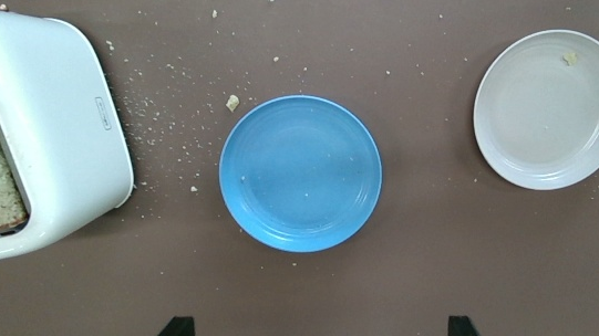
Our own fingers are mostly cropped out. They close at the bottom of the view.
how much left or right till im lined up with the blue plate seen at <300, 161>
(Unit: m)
left 0.053 m

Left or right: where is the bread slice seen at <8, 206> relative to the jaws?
left

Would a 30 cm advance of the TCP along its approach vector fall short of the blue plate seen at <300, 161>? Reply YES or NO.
YES

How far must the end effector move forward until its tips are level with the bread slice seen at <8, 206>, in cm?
about 20.2 cm

